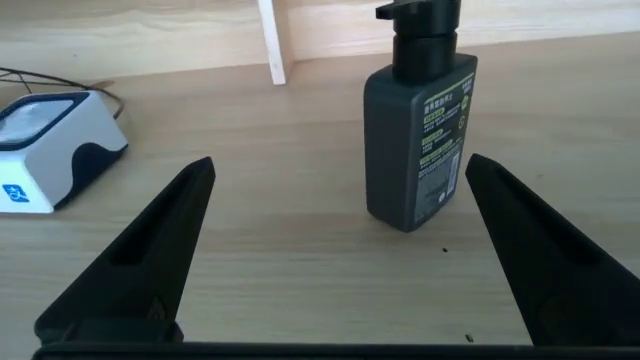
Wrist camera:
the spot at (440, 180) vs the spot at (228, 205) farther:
spot at (228, 205)
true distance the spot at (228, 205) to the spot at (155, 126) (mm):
219
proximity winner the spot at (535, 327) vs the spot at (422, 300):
spot at (535, 327)
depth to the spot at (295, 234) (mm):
246
